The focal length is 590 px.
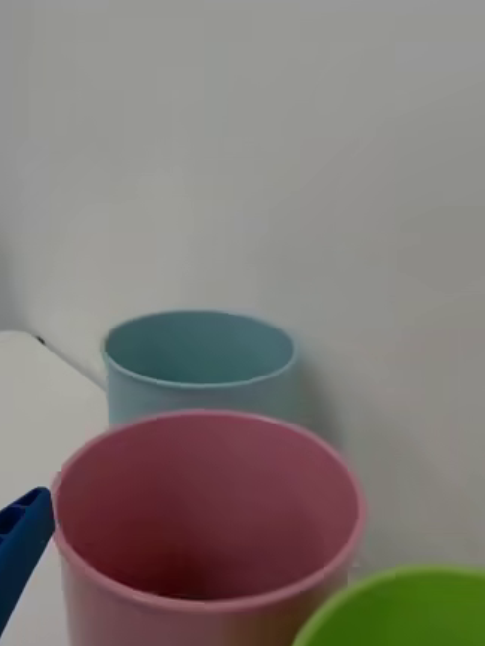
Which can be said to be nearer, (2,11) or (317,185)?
(317,185)

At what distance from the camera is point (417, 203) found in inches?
16.87

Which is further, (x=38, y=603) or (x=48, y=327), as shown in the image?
(x=48, y=327)

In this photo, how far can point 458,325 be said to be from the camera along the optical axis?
0.42m

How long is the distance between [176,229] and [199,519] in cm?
35.0

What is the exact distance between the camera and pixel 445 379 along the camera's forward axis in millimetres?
441

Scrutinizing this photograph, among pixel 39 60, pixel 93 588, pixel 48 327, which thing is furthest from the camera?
pixel 48 327

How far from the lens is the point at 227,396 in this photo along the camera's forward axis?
0.43 metres

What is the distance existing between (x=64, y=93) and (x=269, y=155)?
0.39 metres

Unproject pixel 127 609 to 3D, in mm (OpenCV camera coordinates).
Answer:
(-48, 119, 243)

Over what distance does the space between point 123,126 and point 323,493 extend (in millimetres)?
508

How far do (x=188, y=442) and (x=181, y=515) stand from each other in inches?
2.20

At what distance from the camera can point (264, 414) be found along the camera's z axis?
456 mm

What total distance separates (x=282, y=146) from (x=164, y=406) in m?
0.25

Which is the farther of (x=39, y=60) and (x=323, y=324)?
(x=39, y=60)

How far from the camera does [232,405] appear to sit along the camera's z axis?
43.5 centimetres

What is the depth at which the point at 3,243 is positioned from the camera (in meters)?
1.05

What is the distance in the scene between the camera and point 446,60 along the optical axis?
390mm

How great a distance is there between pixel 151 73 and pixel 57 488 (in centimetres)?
48.1

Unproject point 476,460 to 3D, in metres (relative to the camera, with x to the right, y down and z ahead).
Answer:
(0.178, 0.105, 0.436)

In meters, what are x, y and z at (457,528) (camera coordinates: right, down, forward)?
(0.174, 0.167, 0.463)

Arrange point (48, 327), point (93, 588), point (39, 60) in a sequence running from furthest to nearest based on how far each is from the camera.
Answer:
point (48, 327) > point (39, 60) > point (93, 588)

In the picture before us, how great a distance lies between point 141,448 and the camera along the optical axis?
37.4 cm
